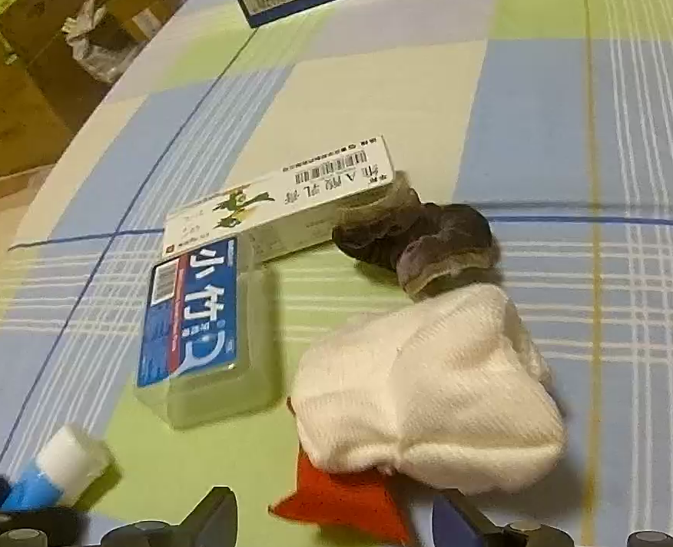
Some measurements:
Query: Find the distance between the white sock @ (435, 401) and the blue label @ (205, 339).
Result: 11.2 centimetres
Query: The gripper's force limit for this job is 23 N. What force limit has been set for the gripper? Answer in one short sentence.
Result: The gripper's force limit is 23 N.
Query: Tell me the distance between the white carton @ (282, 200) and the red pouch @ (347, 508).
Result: 15.8 centimetres
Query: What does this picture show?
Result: Several small items, including a printed carton, a clear plastic case with a blue label, a dark crumpled object and a bundle of white fabric, lie on a checked cloth.
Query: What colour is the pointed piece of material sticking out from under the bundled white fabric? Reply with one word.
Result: Red
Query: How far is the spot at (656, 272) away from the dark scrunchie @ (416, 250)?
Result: 10.5 centimetres
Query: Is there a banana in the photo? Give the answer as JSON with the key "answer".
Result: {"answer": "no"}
